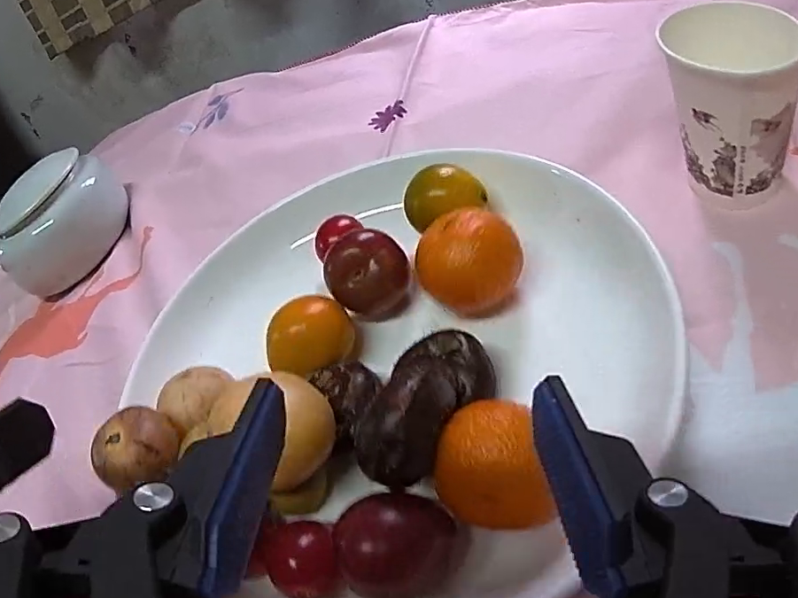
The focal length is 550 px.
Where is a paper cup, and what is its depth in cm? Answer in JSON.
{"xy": [734, 105], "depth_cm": 19.0}
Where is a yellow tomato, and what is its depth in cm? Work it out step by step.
Location: (308, 334)
Edge pixels: (266, 350), (351, 318)
Apparent span = sqrt((351 - 266)**2 + (350 - 318)**2) = 91 px
Physical span ~ 4.1 cm
Distance from the camera = focal length * physical span / apparent span = 550 * 4.1 / 91 = 24.8 cm
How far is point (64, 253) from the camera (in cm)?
38.2
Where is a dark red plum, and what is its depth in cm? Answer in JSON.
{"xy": [397, 547], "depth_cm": 14.6}
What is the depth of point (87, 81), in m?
1.090
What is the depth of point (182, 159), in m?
0.472
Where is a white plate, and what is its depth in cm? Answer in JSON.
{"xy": [607, 241], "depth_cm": 22.3}
